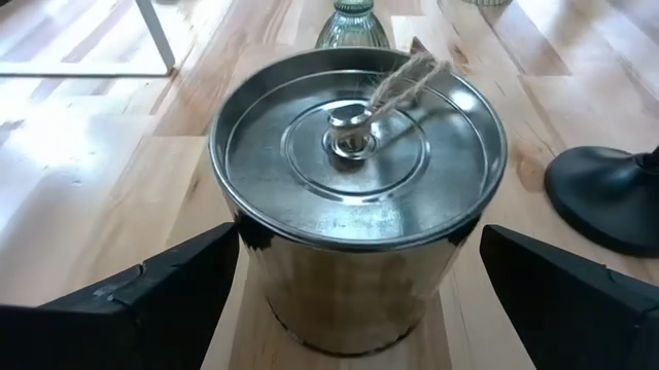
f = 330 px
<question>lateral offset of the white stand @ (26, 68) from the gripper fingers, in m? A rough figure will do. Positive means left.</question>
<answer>0.26</answer>
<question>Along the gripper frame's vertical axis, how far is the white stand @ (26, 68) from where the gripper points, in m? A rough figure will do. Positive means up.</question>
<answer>0.06</answer>
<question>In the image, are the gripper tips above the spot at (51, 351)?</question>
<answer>yes</answer>
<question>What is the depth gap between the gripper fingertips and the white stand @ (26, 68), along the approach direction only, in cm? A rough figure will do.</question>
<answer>19</answer>
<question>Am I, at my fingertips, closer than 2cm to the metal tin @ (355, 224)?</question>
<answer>no</answer>
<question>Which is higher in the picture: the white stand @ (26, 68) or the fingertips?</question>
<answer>the white stand @ (26, 68)</answer>
